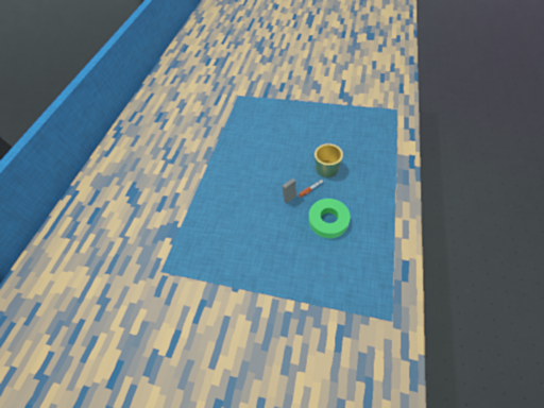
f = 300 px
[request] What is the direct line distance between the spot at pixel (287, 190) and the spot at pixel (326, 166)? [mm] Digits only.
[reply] 90
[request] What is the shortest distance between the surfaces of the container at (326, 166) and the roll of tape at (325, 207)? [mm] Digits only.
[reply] 60
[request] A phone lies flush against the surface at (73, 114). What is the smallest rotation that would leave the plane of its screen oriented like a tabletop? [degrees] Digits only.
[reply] 90
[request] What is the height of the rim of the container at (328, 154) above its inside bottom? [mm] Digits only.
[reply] 41
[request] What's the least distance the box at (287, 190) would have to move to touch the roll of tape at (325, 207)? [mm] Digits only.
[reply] 43
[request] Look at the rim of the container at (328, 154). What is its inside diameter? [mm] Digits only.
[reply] 46
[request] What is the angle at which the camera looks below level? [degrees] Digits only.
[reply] 57
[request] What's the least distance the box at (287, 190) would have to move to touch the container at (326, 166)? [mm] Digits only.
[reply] 64
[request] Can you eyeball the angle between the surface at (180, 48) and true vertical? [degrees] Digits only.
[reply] 90
